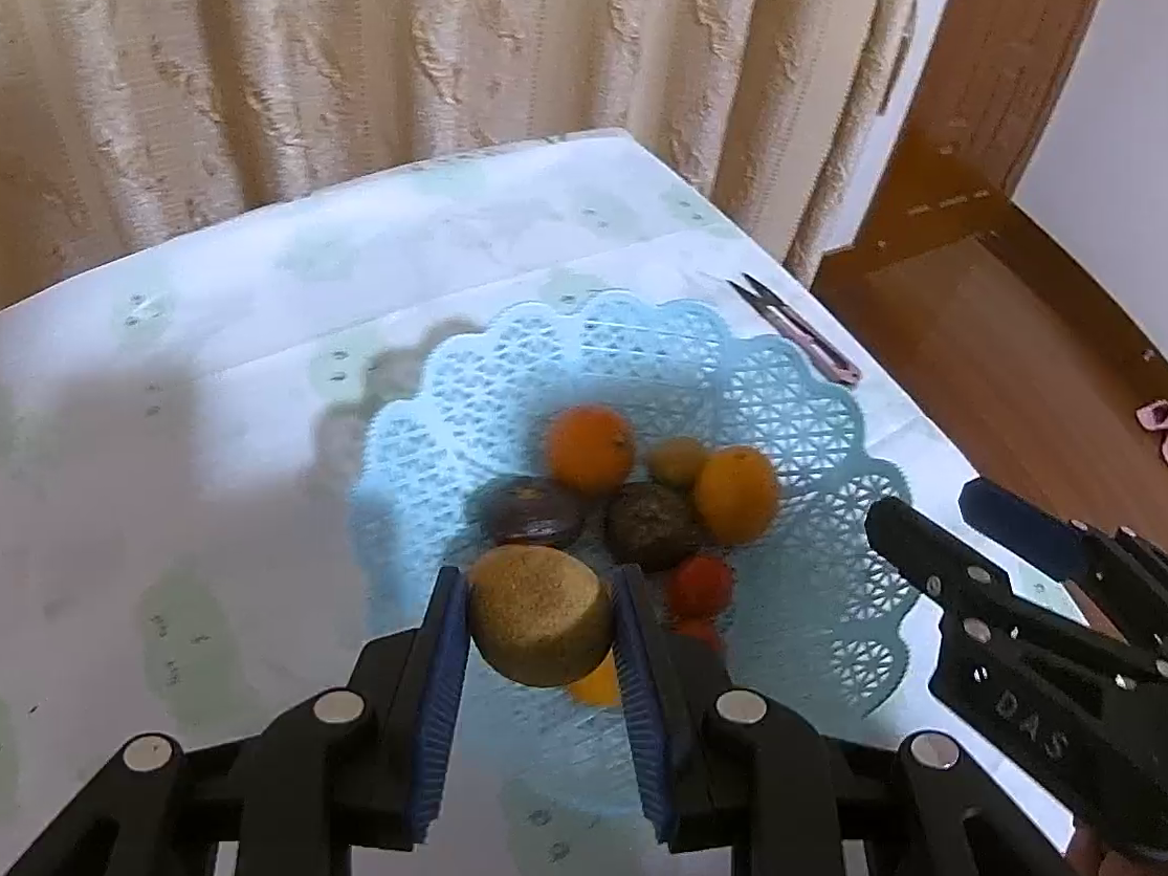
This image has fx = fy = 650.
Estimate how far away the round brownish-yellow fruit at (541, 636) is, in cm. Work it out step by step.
Real span: about 2.6 cm
Opposite edges: (536, 546), (545, 686)
Span in pixels = sqrt((545 - 536)^2 + (686 - 546)^2) = 140 px
Depth = focal length * real span / span in pixels = 650 * 2.6 / 140 = 12.1 cm
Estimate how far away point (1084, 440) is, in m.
1.338
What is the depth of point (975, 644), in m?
0.111
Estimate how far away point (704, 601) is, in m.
0.232
